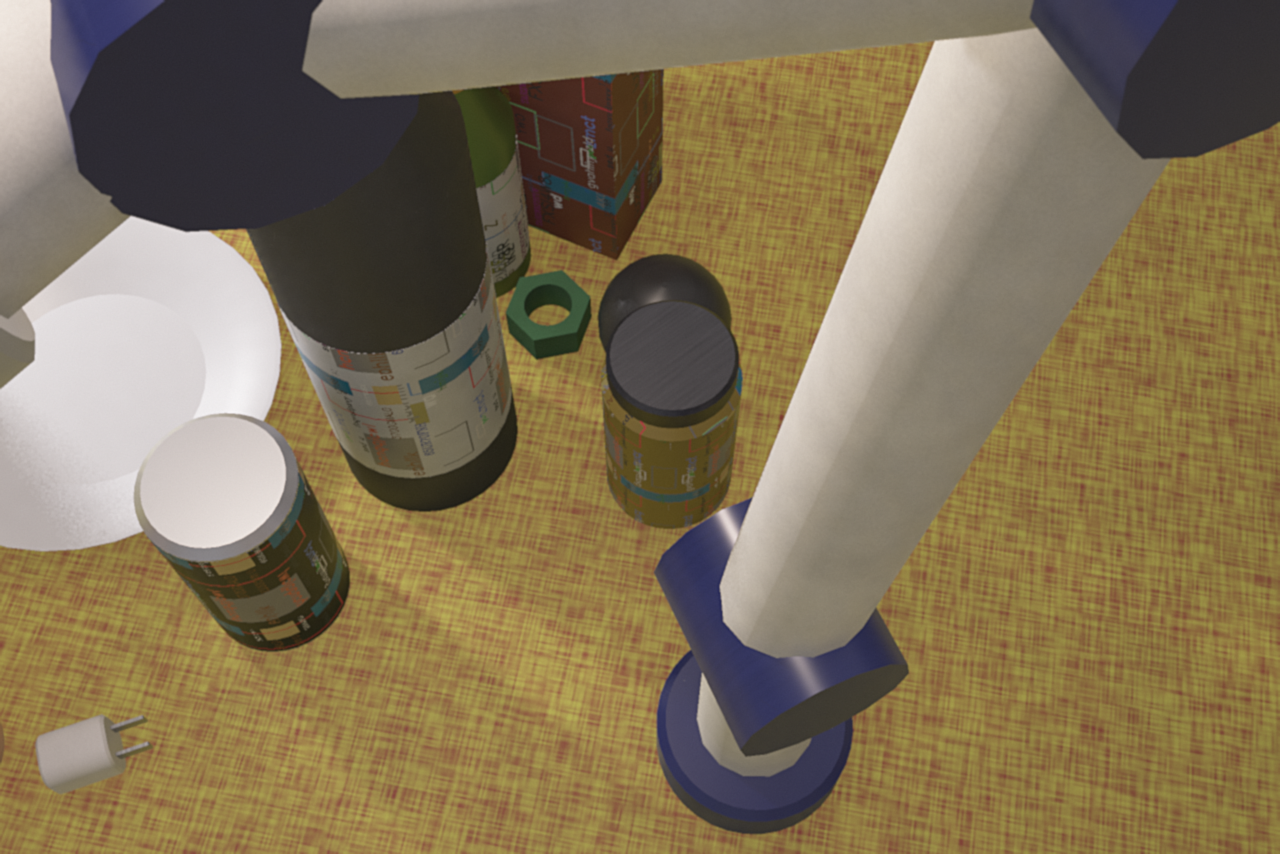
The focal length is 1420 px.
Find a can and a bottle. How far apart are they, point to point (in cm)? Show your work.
Can: at (243, 530), depth ≈ 56.1 cm
Bottle: at (403, 319), depth ≈ 54.2 cm
Gap in the image plane ≈ 10.5 cm
Depth gap = 56.1 - 54.2 = 1.9 cm
Straight-line distance = √(gap in the image plane² + depth gap²) = √(10.5² + 1.9²) = 10.7 cm
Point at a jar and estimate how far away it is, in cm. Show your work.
Location: (670, 412)
Edges: (603, 414), (738, 414)
Apparent size = 738 - 603 = 135 px
Real size ≈ 5.8 cm
Depth = focal length × real size / apparent size = 1420 × 5.8 / 135 = 61.0 cm
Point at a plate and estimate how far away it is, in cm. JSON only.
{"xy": [126, 377], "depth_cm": 72.8}
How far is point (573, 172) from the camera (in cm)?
70.9
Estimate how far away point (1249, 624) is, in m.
0.67
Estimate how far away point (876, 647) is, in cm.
47.0
